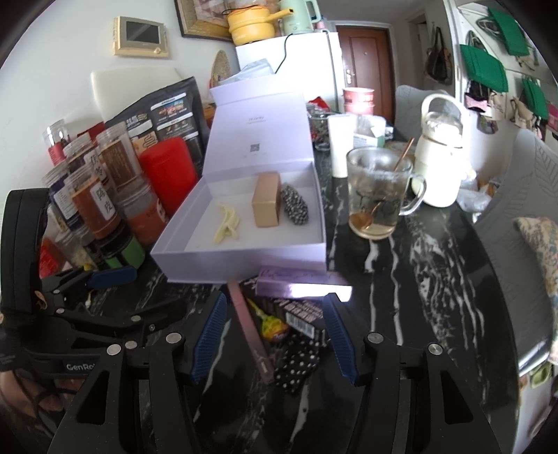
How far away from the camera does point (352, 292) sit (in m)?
0.228

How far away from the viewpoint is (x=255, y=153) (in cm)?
39.4

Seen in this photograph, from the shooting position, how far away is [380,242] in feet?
0.898

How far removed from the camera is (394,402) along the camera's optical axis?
42 millimetres

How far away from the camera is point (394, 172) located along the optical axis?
0.655ft

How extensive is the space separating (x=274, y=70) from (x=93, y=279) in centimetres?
107.3

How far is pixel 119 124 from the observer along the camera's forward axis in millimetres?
241

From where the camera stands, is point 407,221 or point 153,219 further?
point 153,219

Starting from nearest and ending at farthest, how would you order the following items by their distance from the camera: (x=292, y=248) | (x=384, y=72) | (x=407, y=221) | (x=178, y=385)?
(x=178, y=385) < (x=292, y=248) < (x=407, y=221) < (x=384, y=72)

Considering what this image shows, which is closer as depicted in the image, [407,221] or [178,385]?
[178,385]

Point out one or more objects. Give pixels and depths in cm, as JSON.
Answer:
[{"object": "pink tube", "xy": [249, 332], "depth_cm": 19.9}]

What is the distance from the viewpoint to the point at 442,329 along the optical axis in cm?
16.3

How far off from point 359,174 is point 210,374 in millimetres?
270

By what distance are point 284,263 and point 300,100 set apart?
39.2cm

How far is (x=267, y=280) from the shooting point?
19.3 cm

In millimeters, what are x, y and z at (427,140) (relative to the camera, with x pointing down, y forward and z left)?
(-158, 254, -247)

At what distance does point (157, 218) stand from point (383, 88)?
13.122ft

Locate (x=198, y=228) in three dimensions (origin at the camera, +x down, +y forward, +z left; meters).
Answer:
(-0.017, 0.364, 0.135)
